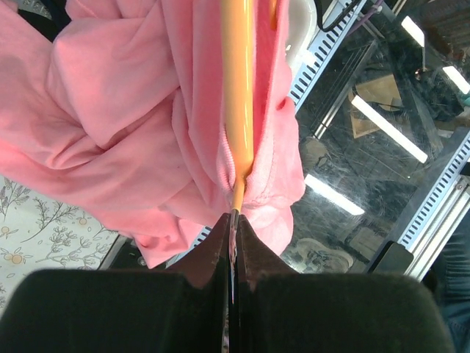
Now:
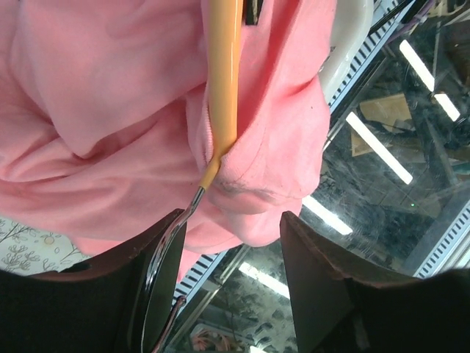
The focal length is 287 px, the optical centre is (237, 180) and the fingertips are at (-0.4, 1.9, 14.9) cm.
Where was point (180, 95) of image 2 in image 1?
[168, 94]
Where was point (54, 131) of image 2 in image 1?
[83, 131]
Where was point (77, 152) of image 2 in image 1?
[99, 144]
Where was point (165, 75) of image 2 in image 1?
[156, 81]
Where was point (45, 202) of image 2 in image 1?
[76, 184]
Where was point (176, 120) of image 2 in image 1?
[165, 112]
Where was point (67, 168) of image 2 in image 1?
[91, 156]
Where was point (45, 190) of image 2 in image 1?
[77, 174]
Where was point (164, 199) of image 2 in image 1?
[160, 178]
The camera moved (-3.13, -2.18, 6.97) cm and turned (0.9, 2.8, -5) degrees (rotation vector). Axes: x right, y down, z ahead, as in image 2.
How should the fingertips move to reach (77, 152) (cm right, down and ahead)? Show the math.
Same point in image 1: (99, 144)
Lens distortion: small
Without the rotation = (99, 144) rotated by (-0.9, -2.8, 5) degrees = (85, 135)
Disparity in y = 135 − 152 = -17 px
Pixels from centre = 135 − 180 = -45 px
Depth = (focal length × move down − pixels from centre × move ahead) ÷ disparity = (287 × (-2.18) − (-45) × 6.97) ÷ (-17) = (-625.66 − (-313.65)) ÷ (-17) = -312.01 ÷ (-17) = 18.4 cm
Right of the camera = (x − centre x) × depth ÷ focal length = (77 − 237) × 18.4 ÷ 287 = -10.3 cm
Down from the camera = (y − centre y) × depth ÷ focal length = (152 − 180) × 18.4 ÷ 287 = -1.8 cm
From the fingertips = (right, down, depth) − fingertips = (-10.3, -1.8, 18.4) − (-0.4, 1.9, 14.9) = (-9.9, -3.7, 3.5) cm
Between the fingers? no
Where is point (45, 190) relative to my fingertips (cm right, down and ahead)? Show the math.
Same point in image 1: (77, 174)
Lens distortion: small
Without the rotation = (77, 174) rotated by (-0.9, -2.8, 5) degrees = (59, 163)
Disparity in y = 163 − 190 = -27 px
Pixels from centre = 163 − 180 = -17 px
Depth = (focal length × move down − pixels from centre × move ahead) ÷ disparity = (287 × (-2.18) − (-17) × 6.97) ÷ (-27) = (-625.66 − (-118.49)) ÷ (-27) = -507.17 ÷ (-27) = 18.8 cm
Right of the camera = (x − centre x) × depth ÷ focal length = (45 − 237) × 18.8 ÷ 287 = -12.6 cm
Down from the camera = (y − centre y) × depth ÷ focal length = (190 − 180) × 18.8 ÷ 287 = 0.7 cm
From the fingertips = (right, down, depth) − fingertips = (-12.6, 0.7, 18.8) − (-0.4, 1.9, 14.9) = (-12.2, -1.2, 3.9) cm
Between the fingers? no
